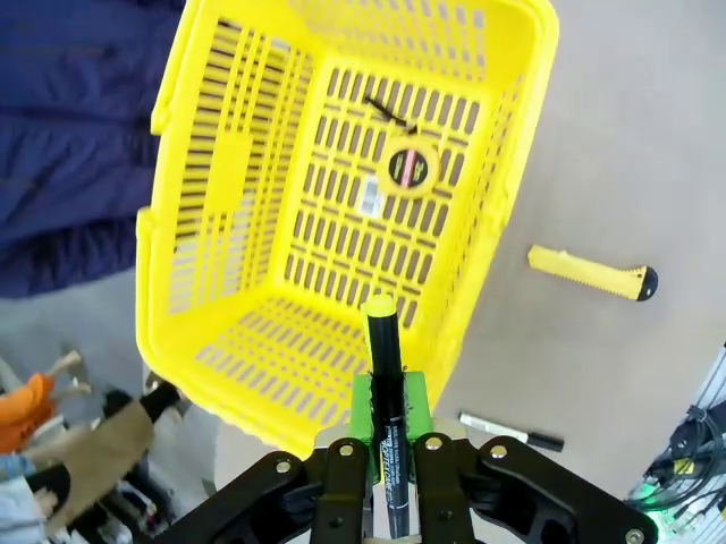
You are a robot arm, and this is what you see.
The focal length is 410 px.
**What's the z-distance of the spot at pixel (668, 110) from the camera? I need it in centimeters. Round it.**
31 centimeters

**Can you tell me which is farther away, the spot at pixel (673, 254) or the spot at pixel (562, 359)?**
The spot at pixel (562, 359)

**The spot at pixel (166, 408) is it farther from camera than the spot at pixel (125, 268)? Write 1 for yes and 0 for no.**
1

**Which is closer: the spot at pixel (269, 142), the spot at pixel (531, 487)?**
The spot at pixel (531, 487)

